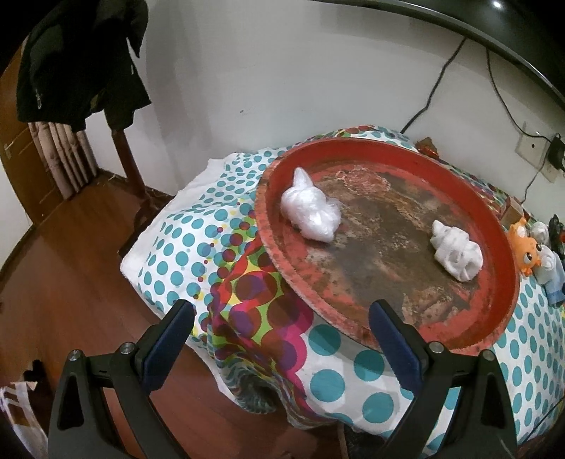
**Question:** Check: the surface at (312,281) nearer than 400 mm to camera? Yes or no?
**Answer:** Yes.

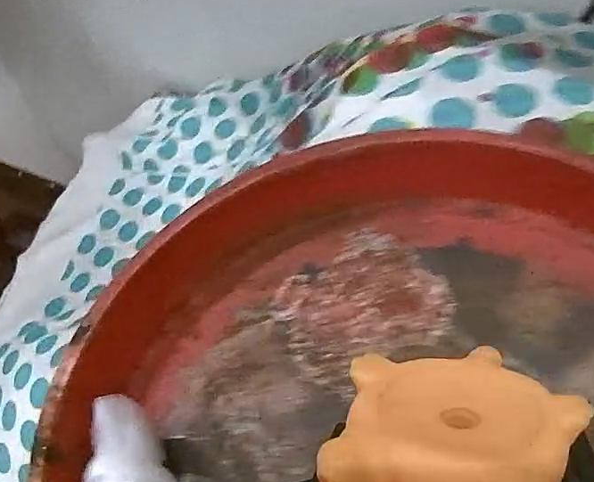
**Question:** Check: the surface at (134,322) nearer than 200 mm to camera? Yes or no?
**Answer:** No.

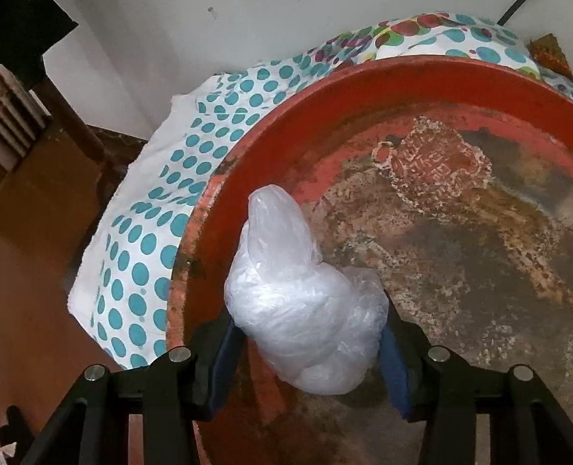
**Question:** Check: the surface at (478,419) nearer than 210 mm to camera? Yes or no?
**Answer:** Yes.

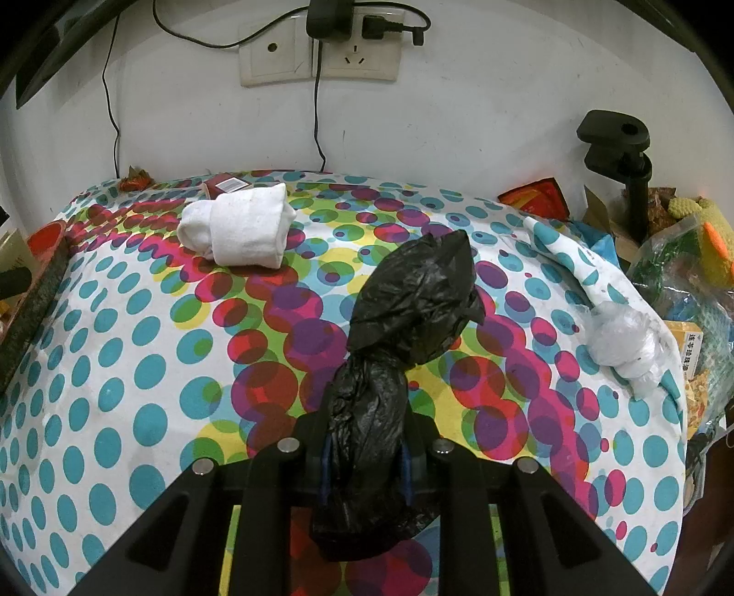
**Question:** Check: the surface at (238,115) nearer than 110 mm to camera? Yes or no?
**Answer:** No.

